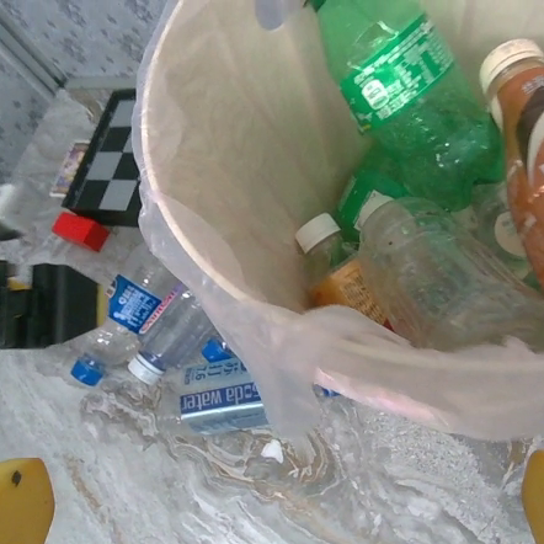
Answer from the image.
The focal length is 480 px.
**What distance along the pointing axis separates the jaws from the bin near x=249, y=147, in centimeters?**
21.8 cm

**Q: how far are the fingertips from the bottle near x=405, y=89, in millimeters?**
217 mm

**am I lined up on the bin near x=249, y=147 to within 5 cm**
Yes

